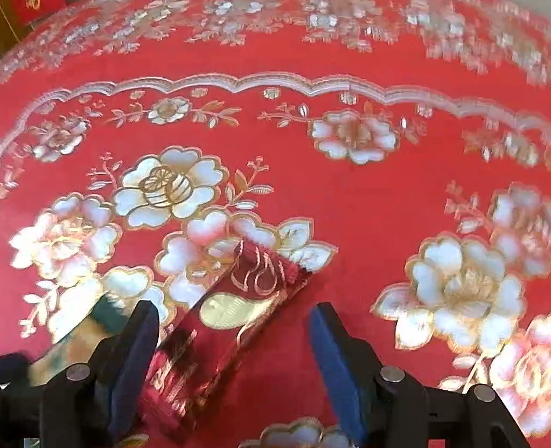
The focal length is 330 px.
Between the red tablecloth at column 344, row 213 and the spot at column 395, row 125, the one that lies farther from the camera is the spot at column 395, row 125.
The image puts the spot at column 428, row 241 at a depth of 14 cm.
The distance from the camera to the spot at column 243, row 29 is 26 cm.
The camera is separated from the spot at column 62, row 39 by 32 cm.
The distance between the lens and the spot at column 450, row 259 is 14 cm.
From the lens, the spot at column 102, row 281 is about 14 cm away.
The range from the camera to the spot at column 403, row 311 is 13 cm.
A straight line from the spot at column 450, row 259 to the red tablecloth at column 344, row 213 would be 6 cm long.
